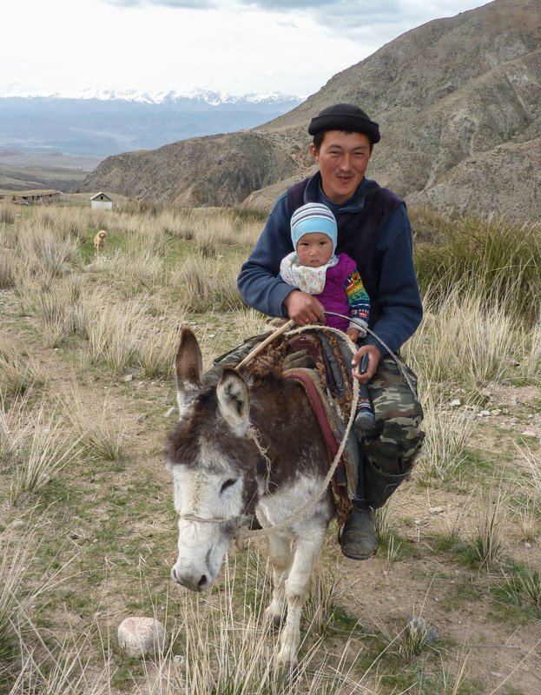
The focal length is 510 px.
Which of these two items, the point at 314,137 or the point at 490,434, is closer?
the point at 314,137

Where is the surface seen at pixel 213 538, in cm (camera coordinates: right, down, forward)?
(-19, 64, 169)

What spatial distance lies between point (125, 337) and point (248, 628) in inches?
161

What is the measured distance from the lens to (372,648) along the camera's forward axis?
8.24 feet

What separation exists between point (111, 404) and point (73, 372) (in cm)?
85

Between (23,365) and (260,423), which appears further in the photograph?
(23,365)

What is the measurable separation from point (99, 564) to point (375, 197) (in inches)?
103

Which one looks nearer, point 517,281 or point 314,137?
point 314,137

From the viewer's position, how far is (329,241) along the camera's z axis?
7.81ft

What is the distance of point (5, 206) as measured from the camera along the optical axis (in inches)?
586

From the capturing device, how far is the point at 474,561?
3.06 meters

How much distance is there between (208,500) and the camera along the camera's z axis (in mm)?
1669

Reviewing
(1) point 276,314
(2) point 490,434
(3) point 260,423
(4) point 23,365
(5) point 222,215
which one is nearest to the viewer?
(3) point 260,423

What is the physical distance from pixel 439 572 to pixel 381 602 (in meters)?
0.46

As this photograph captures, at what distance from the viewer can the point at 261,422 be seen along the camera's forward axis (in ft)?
6.63

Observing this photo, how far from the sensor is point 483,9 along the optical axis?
39406 mm

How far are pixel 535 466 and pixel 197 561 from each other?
280cm

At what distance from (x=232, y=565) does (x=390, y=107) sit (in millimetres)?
38844

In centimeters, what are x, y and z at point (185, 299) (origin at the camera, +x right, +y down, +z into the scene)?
(-130, -73, 771)

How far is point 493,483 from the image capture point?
3.54 metres

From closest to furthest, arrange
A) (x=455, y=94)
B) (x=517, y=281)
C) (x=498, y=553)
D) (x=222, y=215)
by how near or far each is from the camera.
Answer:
(x=498, y=553)
(x=517, y=281)
(x=222, y=215)
(x=455, y=94)

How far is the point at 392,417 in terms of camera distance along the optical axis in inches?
89.9

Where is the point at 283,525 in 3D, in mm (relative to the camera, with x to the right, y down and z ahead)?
(53, 723, 2061)
